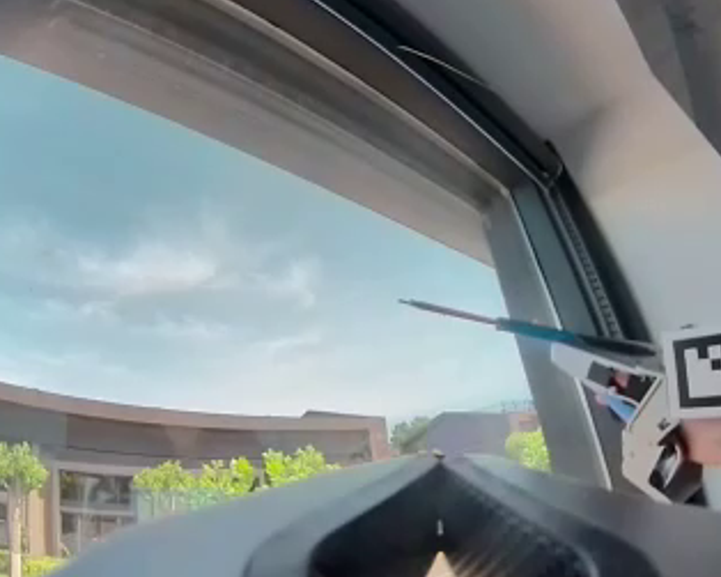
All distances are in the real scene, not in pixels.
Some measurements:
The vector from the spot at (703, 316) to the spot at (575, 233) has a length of 0.25 metres.
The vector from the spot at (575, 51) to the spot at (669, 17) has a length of 0.45 metres.
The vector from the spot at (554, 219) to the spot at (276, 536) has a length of 0.63 metres.
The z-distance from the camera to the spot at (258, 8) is 0.35 metres.
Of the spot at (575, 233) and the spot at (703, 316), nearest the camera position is the spot at (703, 316).
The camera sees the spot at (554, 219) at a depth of 0.54 metres.
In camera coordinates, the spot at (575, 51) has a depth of 0.45 metres.
